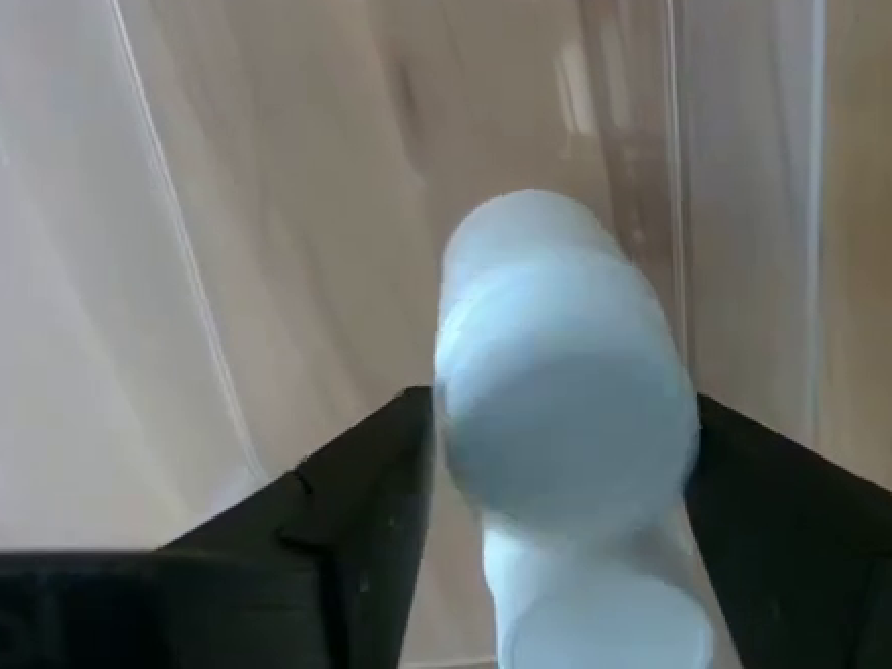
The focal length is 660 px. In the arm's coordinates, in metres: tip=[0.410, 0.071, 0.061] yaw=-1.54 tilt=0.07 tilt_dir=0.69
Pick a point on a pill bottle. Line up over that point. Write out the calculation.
Pill bottle: pixel (561, 399)
Where the gripper would land: (567, 428)
Gap right in the image ≈ -0.002 m
Gap up in the image ≈ 0.013 m
Image right, in the arm's axes = (cos(yaw), sin(yaw)) = (cos(-1.54), sin(-1.54)) = (0.031, -1.000)
Image up, in the arm's axes = (-sin(yaw), cos(yaw)) = (1.000, 0.031)
Move = gap right × image right + gap up × image up = -0.002 × (0.031, -1.000) + 0.013 × (1.000, 0.031) = (0.013, 0.002) m
Target = tip + move = (0.410, 0.071) + (0.013, 0.002) = (0.423, 0.073) m
Distance to move = √(0.013² + 0.002²) = 0.013 m
Lined up to begin with (within 0.02 m)? 0.013 < 0.02, so yes
